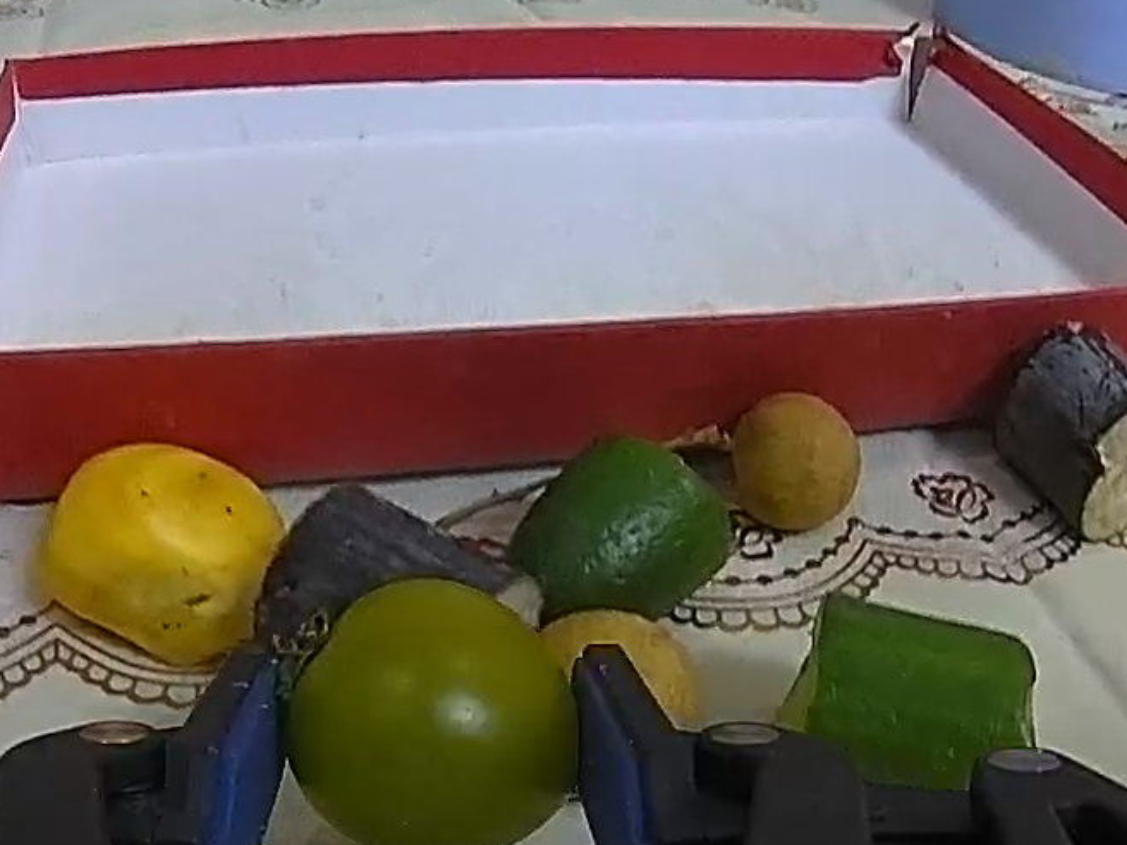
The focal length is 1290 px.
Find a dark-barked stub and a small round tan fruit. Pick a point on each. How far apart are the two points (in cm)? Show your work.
Dark-barked stub: pixel (1093, 430), depth: about 23.7 cm
Small round tan fruit: pixel (796, 461), depth: about 23.9 cm
Difference across the image: about 6.5 cm
Depth difference = 23.9 - 23.7 = 0.2 cm
Distance = sqrt(difference across the image^2 + depth difference^2) = sqrt(6.5^2 + 0.2^2) = 6.5 cm
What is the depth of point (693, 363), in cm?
24.7
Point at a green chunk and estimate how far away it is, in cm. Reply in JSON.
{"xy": [621, 529], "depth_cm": 21.1}
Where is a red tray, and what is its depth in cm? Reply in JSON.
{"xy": [560, 407], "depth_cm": 24.8}
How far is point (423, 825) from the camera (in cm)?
13.3
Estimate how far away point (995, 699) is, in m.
0.17
